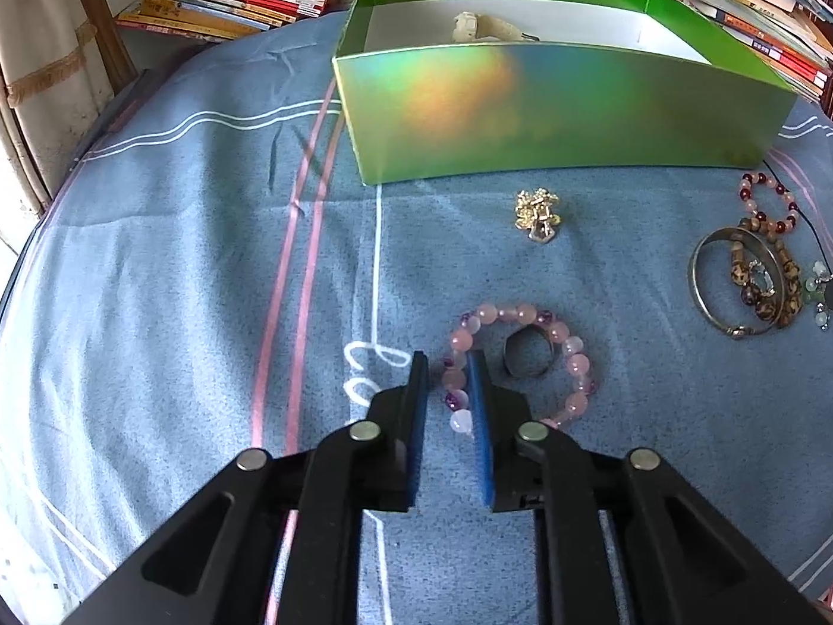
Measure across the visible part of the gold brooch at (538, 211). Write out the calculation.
Actual span ≈ 2.5 cm
Opposite edges: (538, 188), (538, 241)
Span in pixels = 241 - 188 = 53 px
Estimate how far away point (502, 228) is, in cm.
16.6
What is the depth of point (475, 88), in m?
0.140
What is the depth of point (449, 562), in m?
0.092
